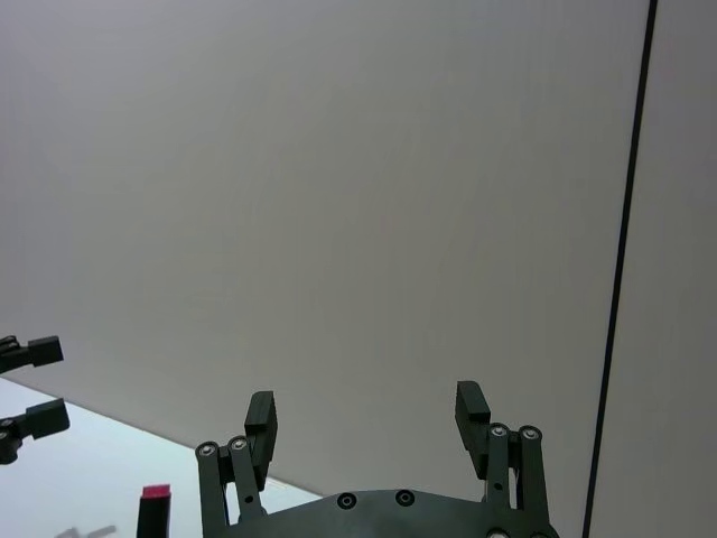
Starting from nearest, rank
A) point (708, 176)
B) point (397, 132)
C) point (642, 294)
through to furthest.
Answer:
point (708, 176) < point (642, 294) < point (397, 132)

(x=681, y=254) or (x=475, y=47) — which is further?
(x=475, y=47)

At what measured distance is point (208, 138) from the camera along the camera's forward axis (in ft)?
1.345

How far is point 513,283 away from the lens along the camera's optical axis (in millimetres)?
312

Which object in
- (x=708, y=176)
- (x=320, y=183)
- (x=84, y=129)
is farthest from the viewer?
(x=84, y=129)

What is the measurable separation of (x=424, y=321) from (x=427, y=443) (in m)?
0.110

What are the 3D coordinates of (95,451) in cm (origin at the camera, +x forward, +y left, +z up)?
(49.6, 29.4, -20.6)

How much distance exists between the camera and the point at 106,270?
0.524 metres

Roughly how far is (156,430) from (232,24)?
0.468 metres

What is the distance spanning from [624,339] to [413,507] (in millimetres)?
248

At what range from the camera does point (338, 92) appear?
13.39 inches

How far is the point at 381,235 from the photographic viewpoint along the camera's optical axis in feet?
1.153

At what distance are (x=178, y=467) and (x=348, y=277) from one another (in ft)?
0.949

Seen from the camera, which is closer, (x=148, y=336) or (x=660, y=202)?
(x=660, y=202)

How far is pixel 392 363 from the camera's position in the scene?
373mm

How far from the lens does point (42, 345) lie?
12.28 inches

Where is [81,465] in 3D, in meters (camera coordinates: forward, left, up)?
(0.473, 0.297, -0.213)

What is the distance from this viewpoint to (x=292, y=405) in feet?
1.425

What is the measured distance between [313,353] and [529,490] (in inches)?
11.86

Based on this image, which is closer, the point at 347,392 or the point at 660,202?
the point at 660,202

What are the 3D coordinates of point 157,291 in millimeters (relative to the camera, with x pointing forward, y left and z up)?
(490, 220, -25)

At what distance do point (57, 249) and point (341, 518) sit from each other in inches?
23.74

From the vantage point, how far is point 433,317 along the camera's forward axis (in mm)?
347
